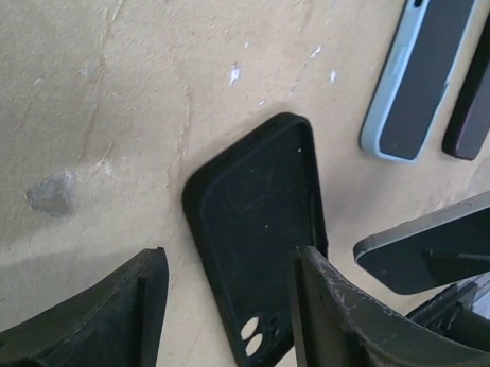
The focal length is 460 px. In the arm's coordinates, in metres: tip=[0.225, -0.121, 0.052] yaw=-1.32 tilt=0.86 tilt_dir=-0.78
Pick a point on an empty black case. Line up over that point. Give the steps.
Empty black case: pixel (256, 239)
Going straight down, the gripper lands at: (147, 206)
Offset right in the image ~ 0.059 m
Offset up in the image ~ -0.040 m
Image right, in the arm's axes = (cos(yaw), sin(yaw)) = (cos(-1.32), sin(-1.32)) = (0.248, -0.969)
Image up, in the arm's axes = (-sin(yaw), cos(yaw)) = (0.969, 0.248)
Move = offset right * image right + offset up * image up = 0.059 * (0.248, -0.969) + (-0.040) * (0.969, 0.248) = (-0.024, -0.067) m
New position = tip + move = (0.225, -0.121) + (-0.024, -0.067) = (0.201, -0.188) m
Length of the move = sqrt((-0.024)**2 + (-0.067)**2) = 0.071 m
Lined up before the move (within 0.02 m)? 0.071 >= 0.02, so no
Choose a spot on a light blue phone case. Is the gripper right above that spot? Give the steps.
Light blue phone case: pixel (425, 37)
Going straight down, the gripper lands at: (147, 206)
Offset right in the image ~ 0.187 m
Offset up in the image ~ 0.049 m
Image right, in the arm's axes = (cos(yaw), sin(yaw)) = (cos(-1.32), sin(-1.32)) = (0.248, -0.969)
Image up, in the arm's axes = (-sin(yaw), cos(yaw)) = (0.969, 0.248)
Move = offset right * image right + offset up * image up = 0.187 * (0.248, -0.969) + 0.049 * (0.969, 0.248) = (0.094, -0.169) m
New position = tip + move = (0.225, -0.121) + (0.094, -0.169) = (0.319, -0.290) m
Length of the move = sqrt(0.094**2 + (-0.169)**2) = 0.193 m
Lined up (within 0.02 m)? 0.193 >= 0.02, so no
